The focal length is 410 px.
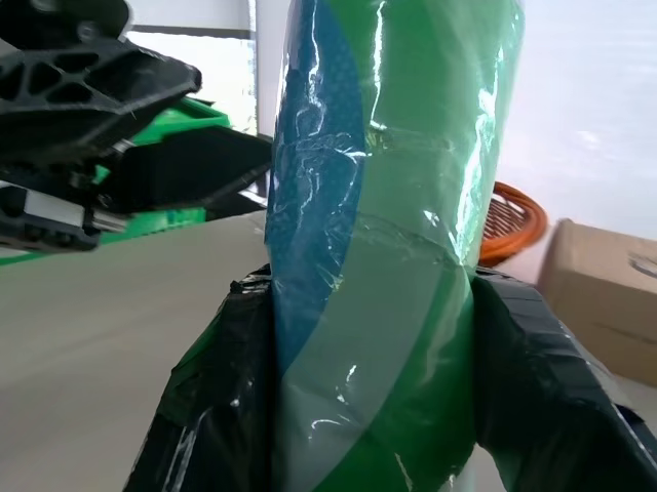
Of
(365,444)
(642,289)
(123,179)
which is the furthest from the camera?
(642,289)

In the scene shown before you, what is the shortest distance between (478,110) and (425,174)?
0.016m

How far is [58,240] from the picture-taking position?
0.424 ft

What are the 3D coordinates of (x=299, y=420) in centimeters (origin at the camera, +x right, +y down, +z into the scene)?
(-0.4, 2.8, 6.5)

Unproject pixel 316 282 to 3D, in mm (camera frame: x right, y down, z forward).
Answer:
(-1, 6, 66)

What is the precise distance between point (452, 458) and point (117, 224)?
0.133m

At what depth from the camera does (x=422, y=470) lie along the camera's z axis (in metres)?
0.067

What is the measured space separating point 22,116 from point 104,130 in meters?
0.018

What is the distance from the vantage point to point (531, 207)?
0.433m

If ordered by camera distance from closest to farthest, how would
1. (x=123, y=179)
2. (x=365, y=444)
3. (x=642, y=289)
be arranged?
1. (x=365, y=444)
2. (x=123, y=179)
3. (x=642, y=289)

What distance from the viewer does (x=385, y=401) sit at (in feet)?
0.209

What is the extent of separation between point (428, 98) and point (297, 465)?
6.3cm

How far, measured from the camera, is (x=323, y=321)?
6.5 centimetres

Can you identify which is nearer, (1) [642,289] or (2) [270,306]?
(2) [270,306]

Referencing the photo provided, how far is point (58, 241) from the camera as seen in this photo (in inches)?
5.09

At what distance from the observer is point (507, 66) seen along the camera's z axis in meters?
0.071

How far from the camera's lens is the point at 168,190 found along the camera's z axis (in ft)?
0.468

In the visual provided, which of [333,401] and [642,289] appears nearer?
[333,401]

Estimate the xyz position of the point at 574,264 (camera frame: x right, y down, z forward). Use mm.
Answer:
(190, 13, 302)

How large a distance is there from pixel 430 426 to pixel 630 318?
289 mm

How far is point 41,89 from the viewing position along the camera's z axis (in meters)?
0.085

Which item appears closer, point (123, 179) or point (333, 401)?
point (333, 401)

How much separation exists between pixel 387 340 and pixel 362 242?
0.016m
